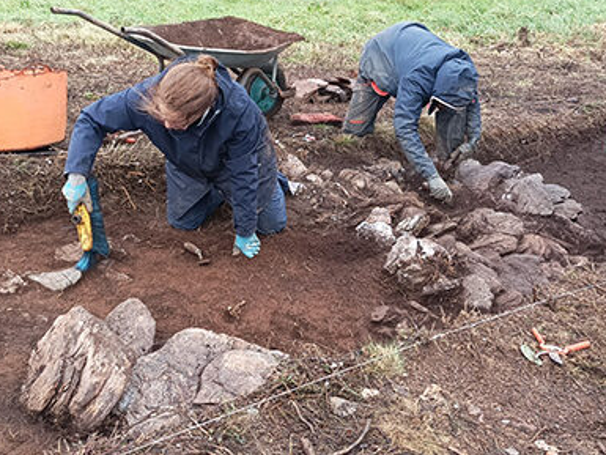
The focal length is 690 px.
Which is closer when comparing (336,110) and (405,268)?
(405,268)

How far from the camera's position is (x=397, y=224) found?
15.3ft

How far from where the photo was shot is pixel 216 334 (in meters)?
3.32

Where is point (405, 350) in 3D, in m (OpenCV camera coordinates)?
(0.46, 0.55, 3.12)

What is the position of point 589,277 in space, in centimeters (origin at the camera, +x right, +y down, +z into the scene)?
(159, 28, 380)

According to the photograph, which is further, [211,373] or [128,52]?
[128,52]

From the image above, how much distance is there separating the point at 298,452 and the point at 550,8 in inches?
423

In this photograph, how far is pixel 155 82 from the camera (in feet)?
11.6

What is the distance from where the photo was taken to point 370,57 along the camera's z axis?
5363 millimetres

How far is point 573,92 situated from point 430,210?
3.39m

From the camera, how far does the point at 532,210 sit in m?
5.16

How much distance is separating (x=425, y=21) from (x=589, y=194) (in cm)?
556

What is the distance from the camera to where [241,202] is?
396 centimetres

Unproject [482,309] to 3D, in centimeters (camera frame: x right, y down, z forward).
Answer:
(97, 44, 370)

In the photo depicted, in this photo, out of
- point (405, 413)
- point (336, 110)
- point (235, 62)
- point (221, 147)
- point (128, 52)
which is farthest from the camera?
point (128, 52)

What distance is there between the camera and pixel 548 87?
7.44m

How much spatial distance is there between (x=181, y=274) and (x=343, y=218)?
1205mm

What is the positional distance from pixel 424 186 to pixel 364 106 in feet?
2.66

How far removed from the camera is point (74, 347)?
3046mm

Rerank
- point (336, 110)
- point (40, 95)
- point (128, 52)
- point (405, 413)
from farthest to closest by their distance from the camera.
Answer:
point (128, 52) > point (336, 110) > point (40, 95) > point (405, 413)

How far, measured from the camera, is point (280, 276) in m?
4.22

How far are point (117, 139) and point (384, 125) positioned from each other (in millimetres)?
2302

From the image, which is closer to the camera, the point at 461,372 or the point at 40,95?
the point at 461,372
